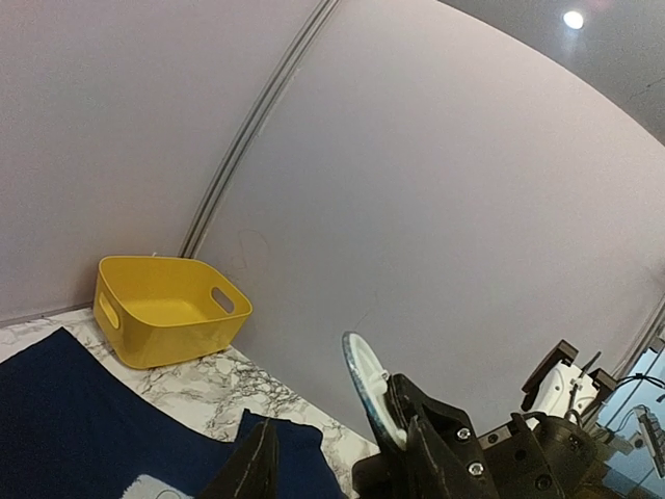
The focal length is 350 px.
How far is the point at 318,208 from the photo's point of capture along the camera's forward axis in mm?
757

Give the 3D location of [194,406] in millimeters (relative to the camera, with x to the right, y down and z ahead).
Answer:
(-247, 258, 530)

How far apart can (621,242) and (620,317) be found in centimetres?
16.3

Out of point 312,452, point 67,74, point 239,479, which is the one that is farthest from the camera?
point 312,452

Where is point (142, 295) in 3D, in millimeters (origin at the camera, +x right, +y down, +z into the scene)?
(-426, 85, 678)

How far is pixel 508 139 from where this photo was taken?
0.636m

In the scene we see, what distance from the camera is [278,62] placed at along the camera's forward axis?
2.403 ft

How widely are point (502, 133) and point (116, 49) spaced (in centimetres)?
70.8

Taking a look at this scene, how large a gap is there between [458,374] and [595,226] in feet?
1.420

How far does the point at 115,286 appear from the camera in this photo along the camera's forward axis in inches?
23.54

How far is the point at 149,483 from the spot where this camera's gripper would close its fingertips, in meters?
0.432

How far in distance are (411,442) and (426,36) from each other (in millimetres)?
811

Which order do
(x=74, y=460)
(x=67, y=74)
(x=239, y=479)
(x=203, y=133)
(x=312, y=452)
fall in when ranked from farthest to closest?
1. (x=203, y=133)
2. (x=312, y=452)
3. (x=67, y=74)
4. (x=74, y=460)
5. (x=239, y=479)

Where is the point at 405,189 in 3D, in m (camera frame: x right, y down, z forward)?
(0.137, -0.137, 0.704)

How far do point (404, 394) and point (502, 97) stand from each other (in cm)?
71.8

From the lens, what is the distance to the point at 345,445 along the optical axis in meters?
0.648

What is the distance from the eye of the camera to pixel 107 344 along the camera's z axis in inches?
20.73

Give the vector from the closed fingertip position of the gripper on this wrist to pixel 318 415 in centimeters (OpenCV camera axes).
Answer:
(-4.5, 28.6, 60.6)

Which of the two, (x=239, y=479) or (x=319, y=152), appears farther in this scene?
(x=319, y=152)

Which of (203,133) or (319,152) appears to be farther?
(319,152)

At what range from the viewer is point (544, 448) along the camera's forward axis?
0.180 m

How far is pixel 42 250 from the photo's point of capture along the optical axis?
1.411 feet

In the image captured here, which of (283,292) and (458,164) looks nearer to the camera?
(458,164)

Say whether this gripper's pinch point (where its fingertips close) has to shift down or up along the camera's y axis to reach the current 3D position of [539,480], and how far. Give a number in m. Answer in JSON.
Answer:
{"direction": "down", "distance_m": 0.045}

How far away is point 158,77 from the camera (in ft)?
1.556

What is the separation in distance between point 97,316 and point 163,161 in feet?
1.054

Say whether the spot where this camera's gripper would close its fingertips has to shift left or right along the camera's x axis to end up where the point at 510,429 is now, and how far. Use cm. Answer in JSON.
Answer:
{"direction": "right", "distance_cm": 9.0}
